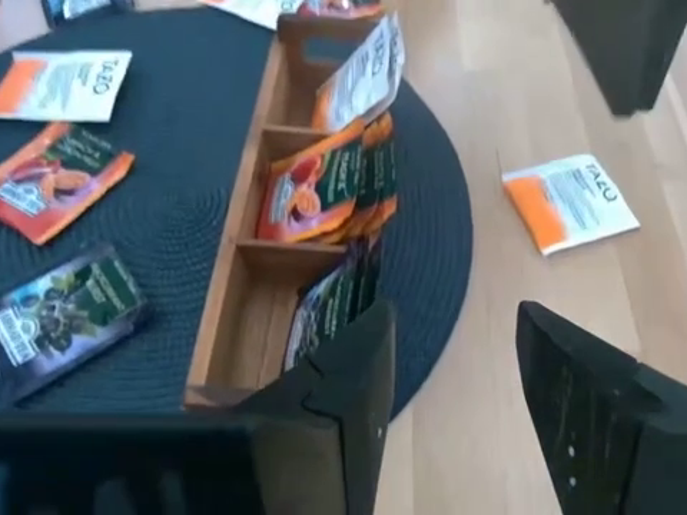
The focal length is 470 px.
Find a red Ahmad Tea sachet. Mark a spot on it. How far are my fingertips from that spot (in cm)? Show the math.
Where the fingertips would meet: at (458, 333), depth ≈ 10.9 cm
Red Ahmad Tea sachet: at (37, 190), depth ≈ 28.0 cm
Forward = object depth − fingertip depth = 28.0 − 10.9 = 17.1 cm
Right of the fingertips ≈ -24.0 cm
Down from the fingertips ≈ -5.7 cm
Straight-line distance = √(forward² + right² + down²) = √(17.1² + (-24.0)² + (-5.7)²) = 30.0 cm
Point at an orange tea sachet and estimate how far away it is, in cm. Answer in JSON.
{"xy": [312, 188], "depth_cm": 25.0}
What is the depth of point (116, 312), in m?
0.252
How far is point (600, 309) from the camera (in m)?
0.291
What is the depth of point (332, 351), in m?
0.079
